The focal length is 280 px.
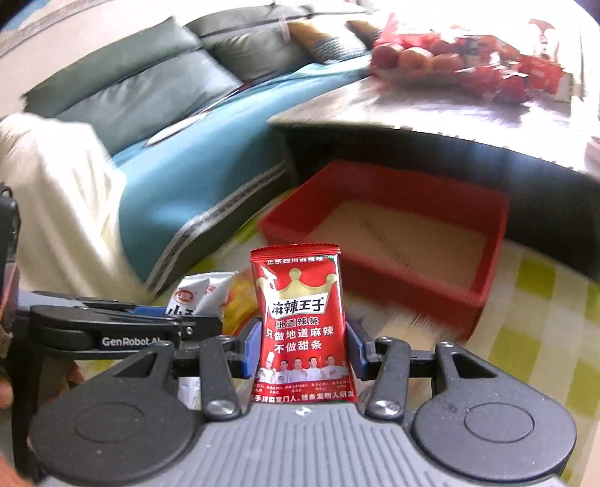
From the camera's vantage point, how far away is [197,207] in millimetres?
393

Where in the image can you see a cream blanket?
(56, 209)

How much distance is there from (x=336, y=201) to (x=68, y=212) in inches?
16.21

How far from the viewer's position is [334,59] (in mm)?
1118

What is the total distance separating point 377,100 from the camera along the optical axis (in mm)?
423

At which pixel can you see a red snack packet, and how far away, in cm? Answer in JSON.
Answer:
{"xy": [302, 318], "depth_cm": 13.9}

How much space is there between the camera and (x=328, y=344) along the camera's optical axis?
0.429ft

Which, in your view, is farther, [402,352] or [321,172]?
[321,172]

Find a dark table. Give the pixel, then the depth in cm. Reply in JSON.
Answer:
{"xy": [431, 112], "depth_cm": 33.2}

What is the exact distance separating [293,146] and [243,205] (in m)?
0.14

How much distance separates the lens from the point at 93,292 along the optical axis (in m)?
0.33

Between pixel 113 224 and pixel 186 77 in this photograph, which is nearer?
pixel 113 224

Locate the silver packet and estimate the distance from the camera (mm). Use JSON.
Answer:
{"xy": [200, 294], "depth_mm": 201}

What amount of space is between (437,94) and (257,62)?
1.00m

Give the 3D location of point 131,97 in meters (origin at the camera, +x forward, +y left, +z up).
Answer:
(0.713, 0.596, 0.575)

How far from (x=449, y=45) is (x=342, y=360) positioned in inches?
28.35

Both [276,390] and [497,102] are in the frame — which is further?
[497,102]

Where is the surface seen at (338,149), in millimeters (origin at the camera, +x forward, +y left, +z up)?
(406, -54, 175)

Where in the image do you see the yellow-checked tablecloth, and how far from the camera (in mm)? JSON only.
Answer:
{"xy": [532, 300], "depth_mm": 240}

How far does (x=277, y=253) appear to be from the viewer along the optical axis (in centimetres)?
16.2

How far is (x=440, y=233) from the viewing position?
1.136 ft

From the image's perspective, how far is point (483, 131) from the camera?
26.3 cm
